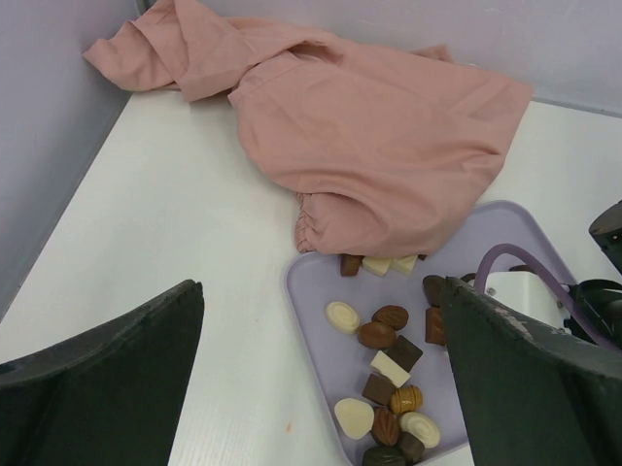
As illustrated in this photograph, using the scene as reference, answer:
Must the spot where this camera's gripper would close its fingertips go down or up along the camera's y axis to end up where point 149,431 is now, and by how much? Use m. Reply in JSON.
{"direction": "down", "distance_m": 0.030}

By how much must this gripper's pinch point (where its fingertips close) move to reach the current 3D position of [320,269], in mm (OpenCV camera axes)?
(6, 19, 293)

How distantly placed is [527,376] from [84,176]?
53.3 centimetres

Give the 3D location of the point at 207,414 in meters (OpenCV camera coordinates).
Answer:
(-0.090, 0.158, 0.367)

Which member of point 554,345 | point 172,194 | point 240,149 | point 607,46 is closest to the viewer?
point 554,345

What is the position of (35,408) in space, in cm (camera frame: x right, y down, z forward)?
(-4.1, 2.6, 6.4)

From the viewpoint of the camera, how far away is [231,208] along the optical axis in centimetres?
47.6

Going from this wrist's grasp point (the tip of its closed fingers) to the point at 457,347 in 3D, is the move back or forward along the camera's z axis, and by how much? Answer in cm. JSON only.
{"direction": "back", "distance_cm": 2.2}

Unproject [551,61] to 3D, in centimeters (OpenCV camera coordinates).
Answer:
(34.8, -24.8, 59.1)

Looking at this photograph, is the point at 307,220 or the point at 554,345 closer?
the point at 554,345

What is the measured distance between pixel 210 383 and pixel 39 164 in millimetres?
304

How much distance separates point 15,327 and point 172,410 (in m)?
0.36

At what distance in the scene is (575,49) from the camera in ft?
1.87

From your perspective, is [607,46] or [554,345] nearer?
[554,345]

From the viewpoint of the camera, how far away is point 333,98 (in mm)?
479

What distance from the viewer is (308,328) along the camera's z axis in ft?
1.34

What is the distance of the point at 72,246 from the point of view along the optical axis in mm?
441

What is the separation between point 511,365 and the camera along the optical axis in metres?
0.09

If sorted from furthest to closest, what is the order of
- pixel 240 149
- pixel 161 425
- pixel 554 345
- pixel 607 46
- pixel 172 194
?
1. pixel 607 46
2. pixel 240 149
3. pixel 172 194
4. pixel 161 425
5. pixel 554 345

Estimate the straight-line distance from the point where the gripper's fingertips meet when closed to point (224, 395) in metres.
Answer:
0.27

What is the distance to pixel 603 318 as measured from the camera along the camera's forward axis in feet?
0.90

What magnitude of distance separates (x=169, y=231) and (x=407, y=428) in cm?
30.7

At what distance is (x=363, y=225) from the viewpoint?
411 millimetres

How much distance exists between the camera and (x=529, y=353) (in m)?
0.08

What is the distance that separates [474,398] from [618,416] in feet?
0.19

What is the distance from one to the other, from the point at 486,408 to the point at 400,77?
1.747 feet

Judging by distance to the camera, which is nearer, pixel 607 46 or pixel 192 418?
pixel 192 418
